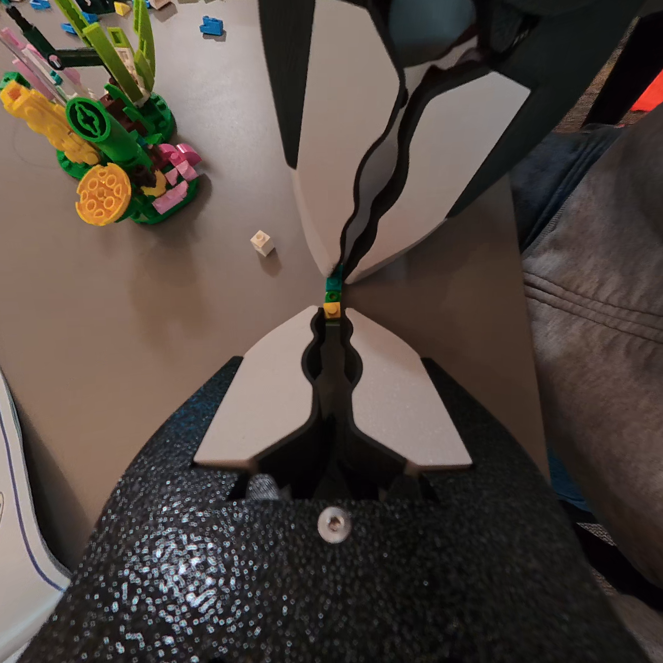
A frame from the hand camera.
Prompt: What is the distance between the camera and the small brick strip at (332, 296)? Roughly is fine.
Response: 141 millimetres

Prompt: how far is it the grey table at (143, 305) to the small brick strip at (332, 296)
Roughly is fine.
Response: 106 millimetres

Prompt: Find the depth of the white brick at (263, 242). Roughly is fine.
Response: 150 millimetres

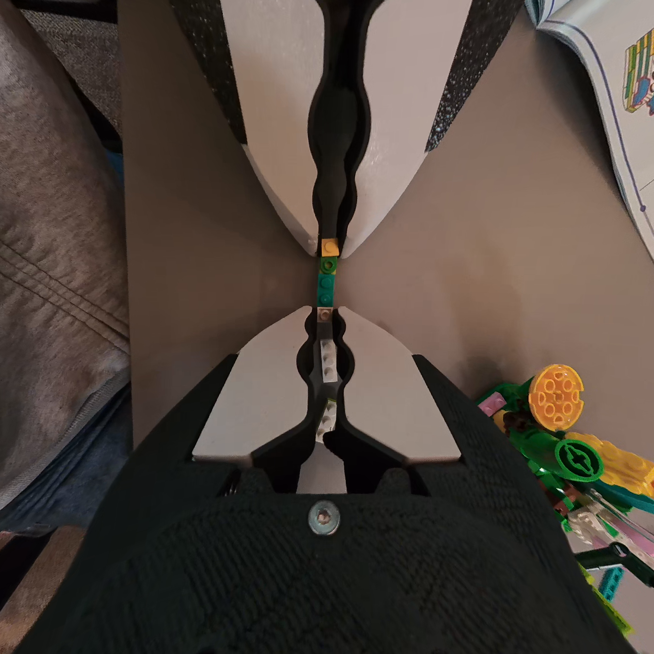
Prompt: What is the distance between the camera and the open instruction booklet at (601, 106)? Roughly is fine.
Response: 132 millimetres

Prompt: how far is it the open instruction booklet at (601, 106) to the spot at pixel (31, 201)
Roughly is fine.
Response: 297 millimetres

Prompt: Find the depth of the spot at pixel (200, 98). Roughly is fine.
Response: 130 millimetres

